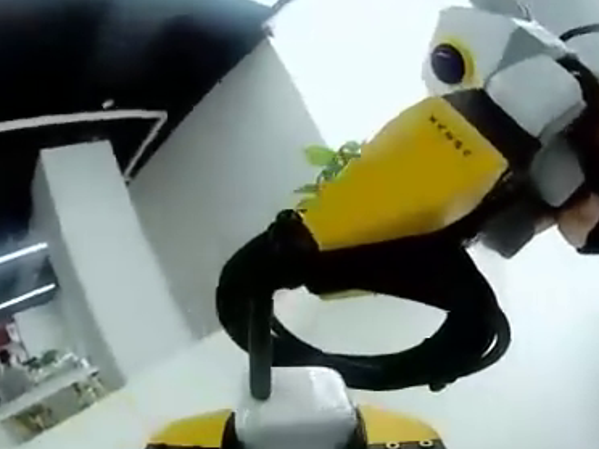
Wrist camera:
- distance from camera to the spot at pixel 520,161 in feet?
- In this image, the depth of the spot at pixel 520,161 is roughly 0.3 feet.
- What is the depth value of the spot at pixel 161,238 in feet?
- Relative to the camera, the spot at pixel 161,238 sits at a depth of 11.6 feet.
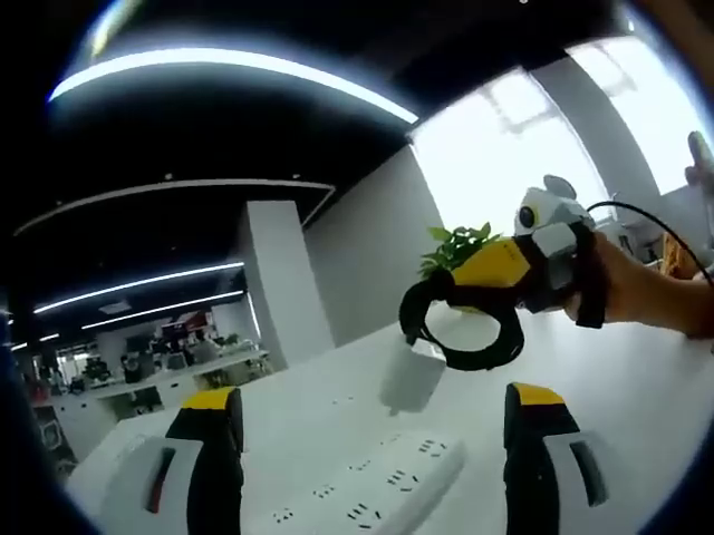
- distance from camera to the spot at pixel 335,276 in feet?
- In this image, the depth of the spot at pixel 335,276 is roughly 11.8 feet.
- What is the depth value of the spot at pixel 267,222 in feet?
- Relative to the camera, the spot at pixel 267,222 sits at a depth of 9.1 feet.
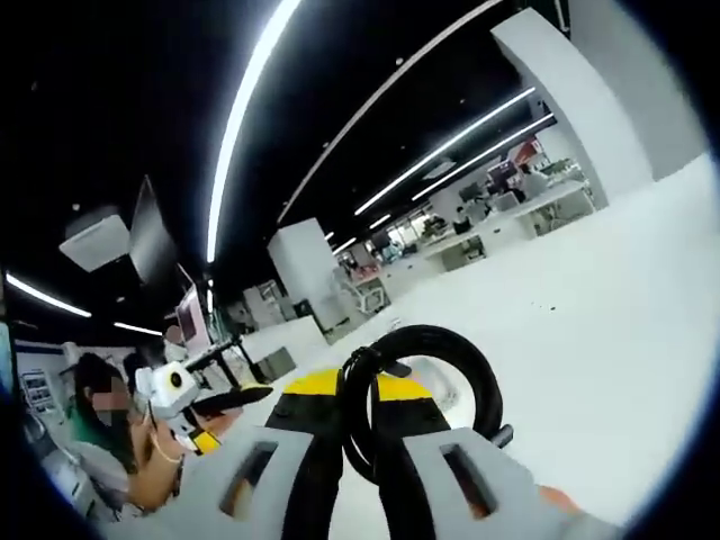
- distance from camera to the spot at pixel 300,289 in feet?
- In this image, the depth of the spot at pixel 300,289 is roughly 15.4 feet.
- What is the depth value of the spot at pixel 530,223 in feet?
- Relative to the camera, the spot at pixel 530,223 sits at a depth of 6.2 feet.
